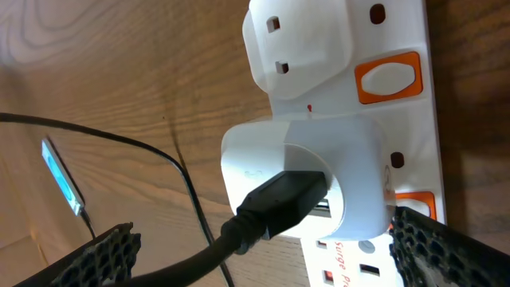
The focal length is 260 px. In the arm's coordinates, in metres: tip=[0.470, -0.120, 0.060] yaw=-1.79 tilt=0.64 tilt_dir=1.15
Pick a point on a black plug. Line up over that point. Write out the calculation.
Black plug: pixel (288, 199)
Where the gripper would land: (324, 173)
Gap right in the image ≈ 0.019 m (measured parallel to the ground, though from here the point appears left of the landing spot)
Gap up in the image ≈ 0.028 m (measured parallel to the ground, though from here the point appears below the landing spot)
Image right, in the arm's axes = (cos(yaw), sin(yaw)) = (cos(-1.79), sin(-1.79)) = (-0.217, -0.976)
Image up, in the arm's axes = (-sin(yaw), cos(yaw)) = (0.976, -0.217)
Move = gap right × image right + gap up × image up = 0.019 × (-0.217, -0.976) + 0.028 × (0.976, -0.217) = (0.023, -0.025) m
Target = tip + move = (0.470, -0.120) + (0.023, -0.025) = (0.493, -0.145) m
Length of the move = √(0.023² + (-0.025)²) = 0.034 m
Lined up already (within 0.02 m)? 0.034 ≥ 0.02, so no
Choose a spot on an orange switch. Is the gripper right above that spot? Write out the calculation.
Orange switch: pixel (389, 78)
Where the gripper would land: (324, 173)
Gap right in the image ≈ 0.031 m
Gap up in the image ≈ 0.056 m
Image right, in the arm's axes = (cos(yaw), sin(yaw)) = (cos(-1.79), sin(-1.79)) = (-0.217, -0.976)
Image up, in the arm's axes = (-sin(yaw), cos(yaw)) = (0.976, -0.217)
Move = gap right × image right + gap up × image up = 0.031 × (-0.217, -0.976) + 0.056 × (0.976, -0.217) = (0.048, -0.042) m
Target = tip + move = (0.470, -0.120) + (0.048, -0.042) = (0.518, -0.162) m
Length of the move = √(0.048² + (-0.042)²) = 0.064 m
Lined up (within 0.02 m)? 0.064 ≥ 0.02, so no
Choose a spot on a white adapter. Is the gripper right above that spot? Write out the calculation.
White adapter: pixel (351, 167)
Where the gripper would land: (324, 173)
Gap right in the image ≈ 0.028 m
Gap up in the image ≈ 0.031 m
Image right, in the arm's axes = (cos(yaw), sin(yaw)) = (cos(-1.79), sin(-1.79)) = (-0.217, -0.976)
Image up, in the arm's axes = (-sin(yaw), cos(yaw)) = (0.976, -0.217)
Move = gap right × image right + gap up × image up = 0.028 × (-0.217, -0.976) + 0.031 × (0.976, -0.217) = (0.024, -0.034) m
Target = tip + move = (0.470, -0.120) + (0.024, -0.034) = (0.494, -0.154) m
Length of the move = √(0.024² + (-0.034)²) = 0.042 m
Lined up (within 0.02 m)? 0.042 ≥ 0.02, so no
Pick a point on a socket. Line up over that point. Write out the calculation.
Socket: pixel (382, 32)
Where the gripper would land: (324, 173)
Gap right in the image ≈ 0.026 m
Gap up in the image ≈ 0.072 m
Image right, in the arm's axes = (cos(yaw), sin(yaw)) = (cos(-1.79), sin(-1.79)) = (-0.217, -0.976)
Image up, in the arm's axes = (-sin(yaw), cos(yaw)) = (0.976, -0.217)
Move = gap right × image right + gap up × image up = 0.026 × (-0.217, -0.976) + 0.072 × (0.976, -0.217) = (0.065, -0.041) m
Target = tip + move = (0.470, -0.120) + (0.065, -0.041) = (0.535, -0.161) m
Length of the move = √(0.065² + (-0.041)²) = 0.077 m
Lined up already (within 0.02 m)? 0.077 ≥ 0.02, so no
